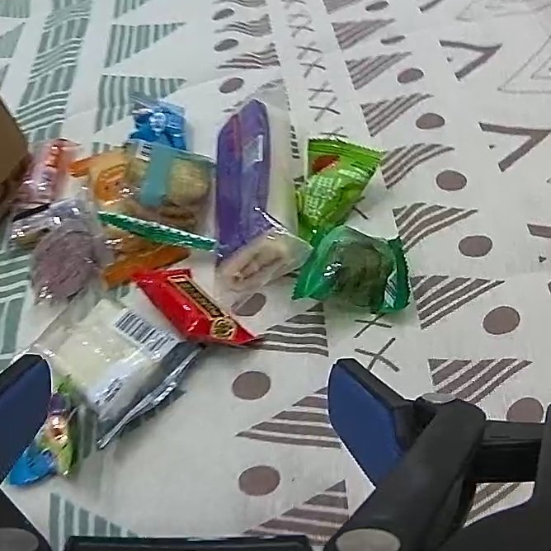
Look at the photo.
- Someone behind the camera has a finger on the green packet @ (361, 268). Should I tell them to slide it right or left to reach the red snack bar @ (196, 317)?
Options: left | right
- left
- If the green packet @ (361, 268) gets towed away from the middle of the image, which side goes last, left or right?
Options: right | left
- left
